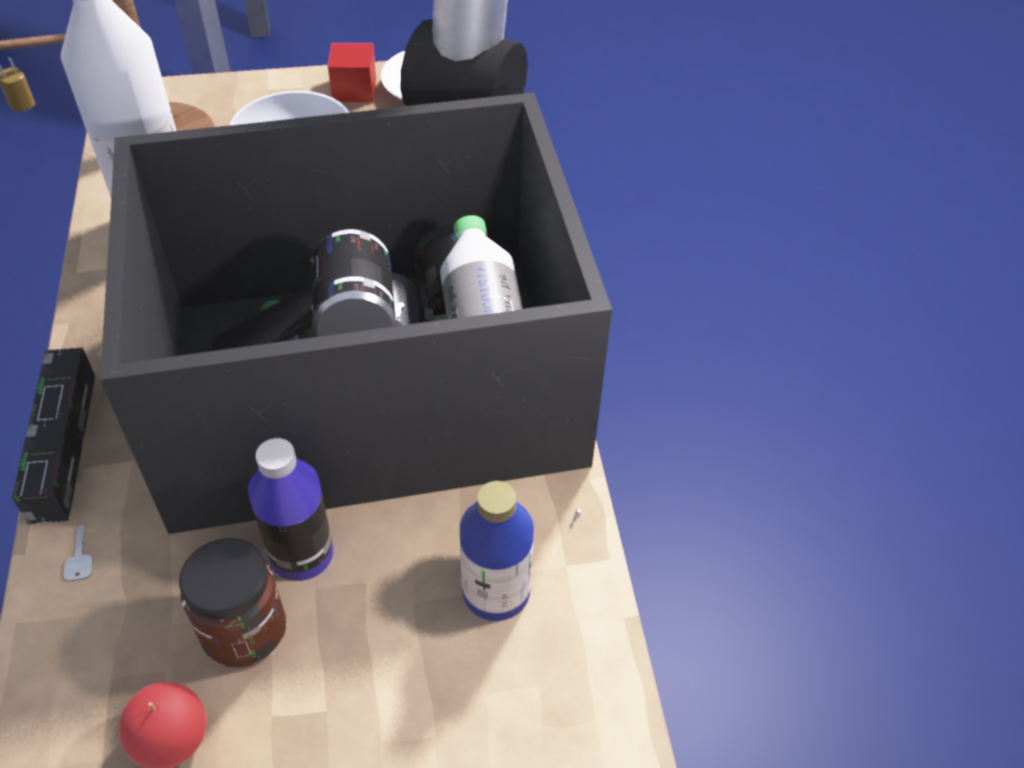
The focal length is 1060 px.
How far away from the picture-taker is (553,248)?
3.244ft

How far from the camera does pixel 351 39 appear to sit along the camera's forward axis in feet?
10.31

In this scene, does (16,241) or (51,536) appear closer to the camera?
(51,536)

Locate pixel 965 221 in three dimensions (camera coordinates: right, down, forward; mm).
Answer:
(1139, -408, 2662)

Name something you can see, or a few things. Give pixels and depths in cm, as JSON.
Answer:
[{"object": "cube", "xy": [352, 72], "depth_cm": 135.9}, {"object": "bottle", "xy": [290, 512], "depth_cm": 86.0}]

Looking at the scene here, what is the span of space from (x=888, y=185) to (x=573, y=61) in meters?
0.96

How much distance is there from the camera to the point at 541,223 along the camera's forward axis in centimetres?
103.0

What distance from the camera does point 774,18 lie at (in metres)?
3.25

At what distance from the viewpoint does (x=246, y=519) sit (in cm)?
97.6

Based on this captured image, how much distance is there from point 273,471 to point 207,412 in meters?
0.07

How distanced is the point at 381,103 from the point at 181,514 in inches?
26.36

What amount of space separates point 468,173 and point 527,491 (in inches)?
13.11

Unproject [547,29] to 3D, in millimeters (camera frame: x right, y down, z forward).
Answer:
(107, -1067, 3191)

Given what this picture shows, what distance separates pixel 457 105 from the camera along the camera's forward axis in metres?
1.03

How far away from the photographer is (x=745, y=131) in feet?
9.46

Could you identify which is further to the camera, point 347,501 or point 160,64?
point 160,64

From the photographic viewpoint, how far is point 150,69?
1.06 meters

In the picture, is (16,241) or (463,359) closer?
(463,359)
